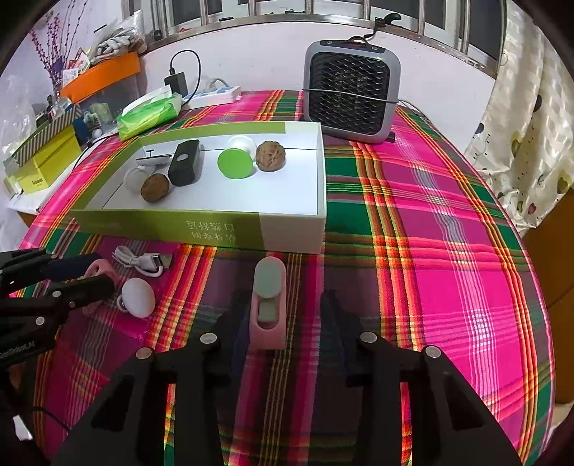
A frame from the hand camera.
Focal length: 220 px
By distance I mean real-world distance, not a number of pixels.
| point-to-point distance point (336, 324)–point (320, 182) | 110mm |
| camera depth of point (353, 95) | 205mm |
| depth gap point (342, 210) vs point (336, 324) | 89mm |
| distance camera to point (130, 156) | 217mm |
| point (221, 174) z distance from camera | 208mm |
